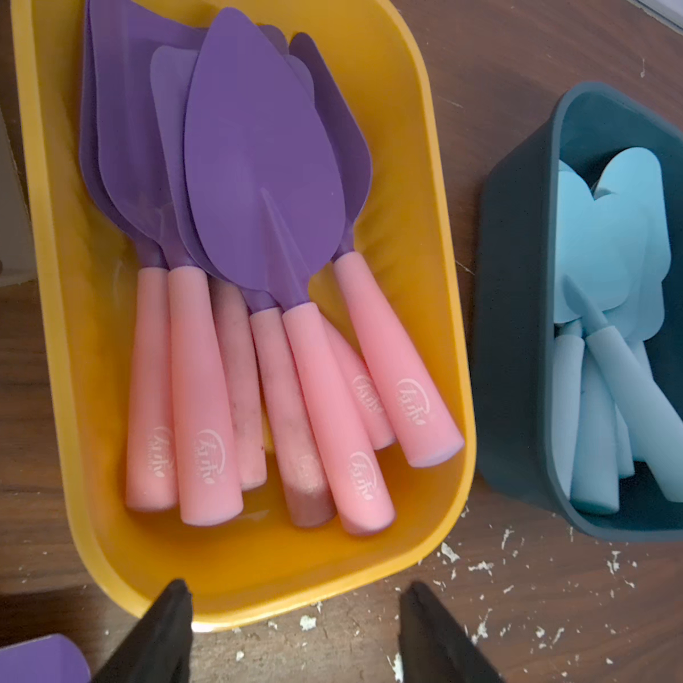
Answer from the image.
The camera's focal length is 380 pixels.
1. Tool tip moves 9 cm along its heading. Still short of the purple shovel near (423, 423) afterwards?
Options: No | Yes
No
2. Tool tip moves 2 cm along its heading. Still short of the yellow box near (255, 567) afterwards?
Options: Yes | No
Yes
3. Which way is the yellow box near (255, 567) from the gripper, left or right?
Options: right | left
left
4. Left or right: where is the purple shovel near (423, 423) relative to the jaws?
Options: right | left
right
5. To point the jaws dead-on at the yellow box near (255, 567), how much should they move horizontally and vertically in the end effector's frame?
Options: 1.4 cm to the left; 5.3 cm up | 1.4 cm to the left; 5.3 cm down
1.4 cm to the left; 5.3 cm down
